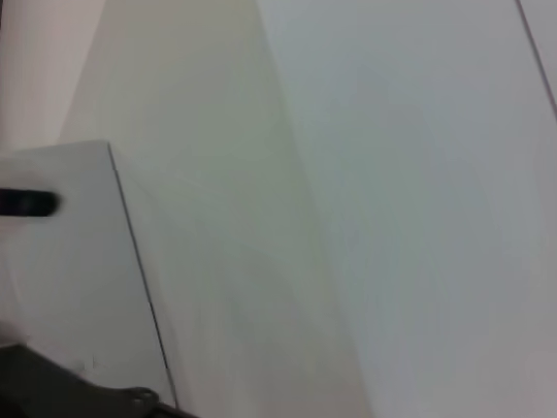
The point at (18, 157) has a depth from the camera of 1904 mm.
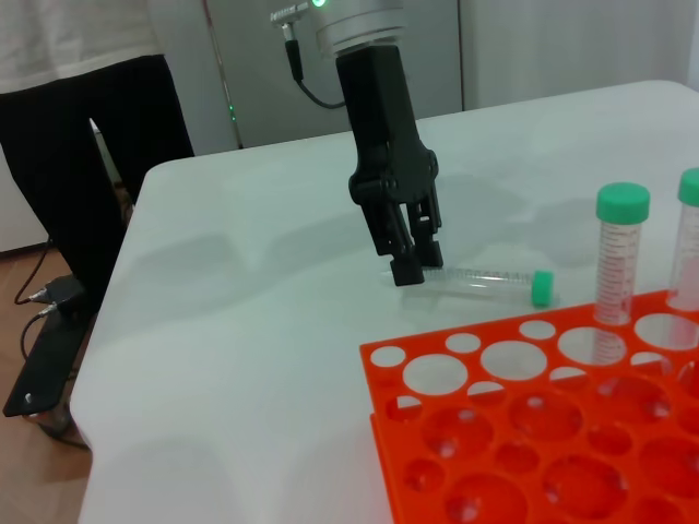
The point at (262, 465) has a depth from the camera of 351 mm.
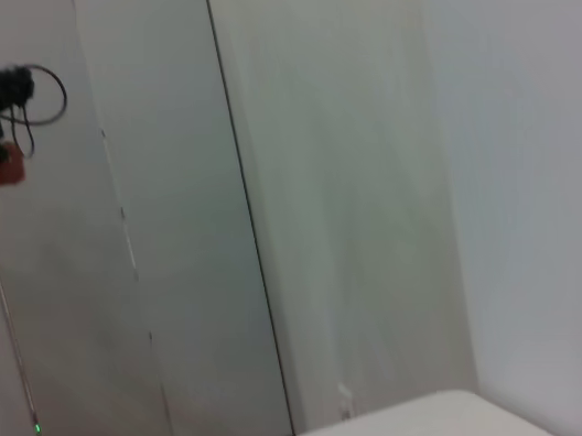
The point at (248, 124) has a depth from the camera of 1628 mm.
